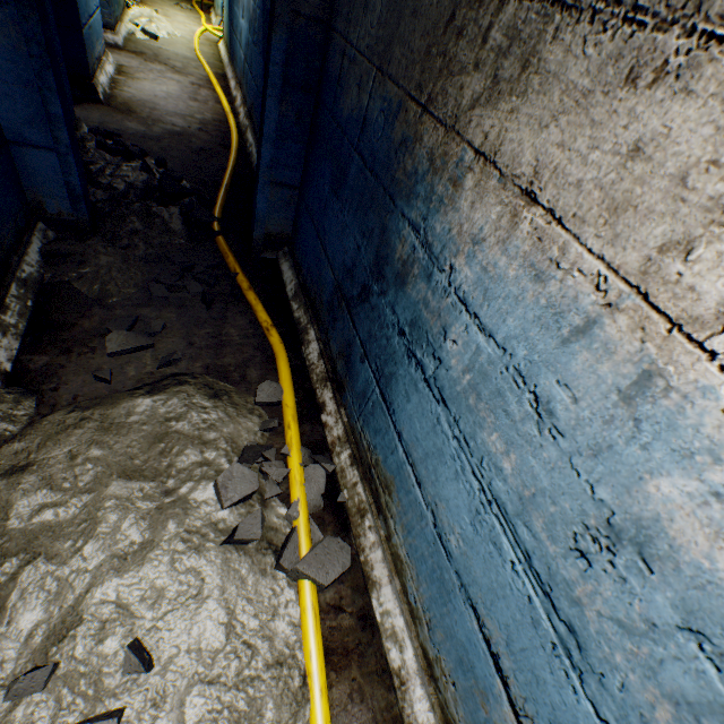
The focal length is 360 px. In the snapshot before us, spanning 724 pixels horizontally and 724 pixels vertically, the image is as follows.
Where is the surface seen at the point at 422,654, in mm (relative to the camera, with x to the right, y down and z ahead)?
(237, 1147, 1420)

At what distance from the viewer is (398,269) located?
1482 mm

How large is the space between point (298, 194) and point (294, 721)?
2995 millimetres

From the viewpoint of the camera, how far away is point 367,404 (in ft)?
5.92

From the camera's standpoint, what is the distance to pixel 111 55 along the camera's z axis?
4938 millimetres

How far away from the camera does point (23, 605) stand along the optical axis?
4.03 ft

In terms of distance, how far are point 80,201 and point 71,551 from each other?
218 cm

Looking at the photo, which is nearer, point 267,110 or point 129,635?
point 129,635

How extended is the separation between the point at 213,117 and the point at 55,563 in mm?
5468

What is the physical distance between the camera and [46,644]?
1182mm

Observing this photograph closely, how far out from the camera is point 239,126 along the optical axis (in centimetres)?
495

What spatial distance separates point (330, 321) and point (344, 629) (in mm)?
1558

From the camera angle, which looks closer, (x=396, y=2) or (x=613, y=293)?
(x=613, y=293)

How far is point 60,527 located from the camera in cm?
142

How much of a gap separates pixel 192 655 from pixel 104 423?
1053 millimetres

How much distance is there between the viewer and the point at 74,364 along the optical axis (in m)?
1.97

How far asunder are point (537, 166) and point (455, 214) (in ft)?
1.01

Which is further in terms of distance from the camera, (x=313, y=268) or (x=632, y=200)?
(x=313, y=268)

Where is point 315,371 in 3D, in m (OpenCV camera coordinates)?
(-0.30, 0.06, 2.35)

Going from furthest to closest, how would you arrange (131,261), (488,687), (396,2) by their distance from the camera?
(131,261) → (396,2) → (488,687)

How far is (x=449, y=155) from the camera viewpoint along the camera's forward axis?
1.17 meters

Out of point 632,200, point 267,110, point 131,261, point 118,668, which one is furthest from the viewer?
point 131,261

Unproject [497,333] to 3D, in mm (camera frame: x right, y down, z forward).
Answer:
(378, -81, 1013)
